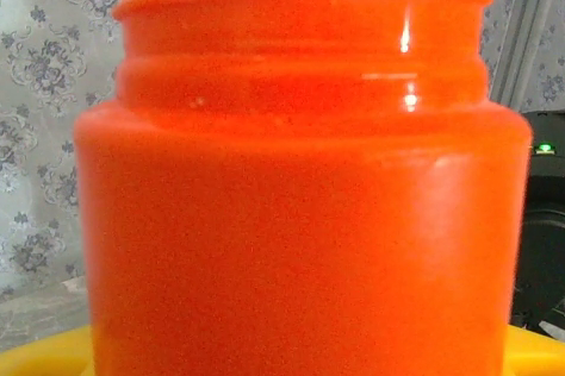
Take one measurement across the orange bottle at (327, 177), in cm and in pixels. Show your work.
Actual span ≈ 5.3 cm
Edges: (79, 177), (527, 177)
Span in the image = 527 − 79 = 448 px
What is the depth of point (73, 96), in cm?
44.6
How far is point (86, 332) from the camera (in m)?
0.08
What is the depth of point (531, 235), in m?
0.18
